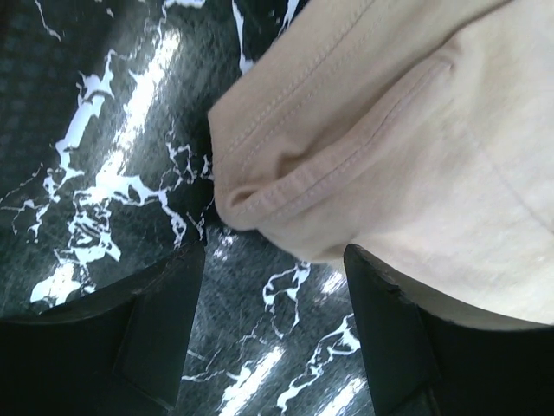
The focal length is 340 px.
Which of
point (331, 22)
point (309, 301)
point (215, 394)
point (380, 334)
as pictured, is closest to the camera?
point (380, 334)

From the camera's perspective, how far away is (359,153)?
0.132 metres

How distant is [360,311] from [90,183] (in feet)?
0.393

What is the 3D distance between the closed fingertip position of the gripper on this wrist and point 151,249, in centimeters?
5.6

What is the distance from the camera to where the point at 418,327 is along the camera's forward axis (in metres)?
0.075

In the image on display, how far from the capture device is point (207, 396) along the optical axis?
0.196 m

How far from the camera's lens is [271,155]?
135mm

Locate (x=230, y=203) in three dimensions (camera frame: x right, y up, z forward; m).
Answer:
(-0.019, 0.003, 0.136)

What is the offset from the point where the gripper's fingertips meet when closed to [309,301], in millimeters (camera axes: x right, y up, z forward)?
(18, -27, 25)

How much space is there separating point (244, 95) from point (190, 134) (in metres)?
0.027

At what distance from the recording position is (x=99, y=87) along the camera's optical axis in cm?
12.5

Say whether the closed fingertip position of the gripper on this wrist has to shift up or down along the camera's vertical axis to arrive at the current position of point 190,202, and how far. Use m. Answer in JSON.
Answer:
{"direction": "up", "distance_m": 0.023}

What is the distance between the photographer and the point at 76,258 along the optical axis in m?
0.152

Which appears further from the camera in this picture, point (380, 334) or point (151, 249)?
point (151, 249)

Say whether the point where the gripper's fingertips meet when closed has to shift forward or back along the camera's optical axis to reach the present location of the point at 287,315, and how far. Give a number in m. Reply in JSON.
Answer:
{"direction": "forward", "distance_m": 0.028}

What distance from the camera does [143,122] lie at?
0.431 ft

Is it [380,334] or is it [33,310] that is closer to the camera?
[380,334]

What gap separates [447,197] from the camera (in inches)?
5.87

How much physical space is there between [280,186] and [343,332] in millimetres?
99

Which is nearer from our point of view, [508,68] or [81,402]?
[81,402]

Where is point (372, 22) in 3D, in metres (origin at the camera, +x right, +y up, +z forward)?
(0.035, 0.070, 0.124)

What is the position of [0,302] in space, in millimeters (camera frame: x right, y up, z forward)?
(-131, -43, 158)

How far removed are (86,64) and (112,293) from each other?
3.36 inches

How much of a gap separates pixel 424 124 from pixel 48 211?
0.530 feet

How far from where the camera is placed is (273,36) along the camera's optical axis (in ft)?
0.405

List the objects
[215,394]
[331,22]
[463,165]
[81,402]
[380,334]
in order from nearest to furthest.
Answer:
[81,402], [380,334], [331,22], [463,165], [215,394]

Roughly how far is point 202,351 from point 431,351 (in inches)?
5.61
